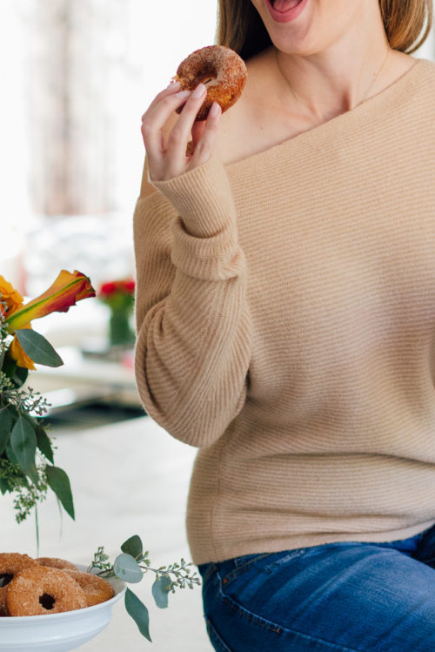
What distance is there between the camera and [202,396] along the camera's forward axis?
1.40 meters

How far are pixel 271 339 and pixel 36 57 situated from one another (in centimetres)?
620

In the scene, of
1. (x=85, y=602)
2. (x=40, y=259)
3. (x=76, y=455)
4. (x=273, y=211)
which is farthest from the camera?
(x=40, y=259)

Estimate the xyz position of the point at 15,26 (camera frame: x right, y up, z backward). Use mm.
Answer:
(-1030, 1523, -7312)

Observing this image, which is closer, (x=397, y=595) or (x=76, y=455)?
(x=397, y=595)

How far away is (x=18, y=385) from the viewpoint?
1360 mm

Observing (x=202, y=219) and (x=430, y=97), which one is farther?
(x=430, y=97)

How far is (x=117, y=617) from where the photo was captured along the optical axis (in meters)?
1.69

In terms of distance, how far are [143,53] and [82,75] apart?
0.48 metres

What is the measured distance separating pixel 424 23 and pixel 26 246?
581 cm

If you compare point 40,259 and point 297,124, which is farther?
point 40,259

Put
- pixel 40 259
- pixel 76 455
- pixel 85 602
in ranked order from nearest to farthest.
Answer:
pixel 85 602 < pixel 76 455 < pixel 40 259

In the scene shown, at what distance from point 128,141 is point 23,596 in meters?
6.85

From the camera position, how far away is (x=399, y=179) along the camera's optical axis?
1517 mm

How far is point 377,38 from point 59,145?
6080mm

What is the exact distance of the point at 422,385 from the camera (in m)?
1.54

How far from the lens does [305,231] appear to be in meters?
1.46

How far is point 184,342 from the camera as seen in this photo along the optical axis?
1372 mm

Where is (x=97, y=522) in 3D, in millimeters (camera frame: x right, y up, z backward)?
(-165, -269, -2003)

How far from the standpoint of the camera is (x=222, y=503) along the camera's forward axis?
4.86 feet

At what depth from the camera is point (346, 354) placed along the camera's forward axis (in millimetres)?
1463

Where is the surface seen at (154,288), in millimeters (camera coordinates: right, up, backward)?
(-63, 37, -1445)

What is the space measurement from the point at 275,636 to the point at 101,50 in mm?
6516
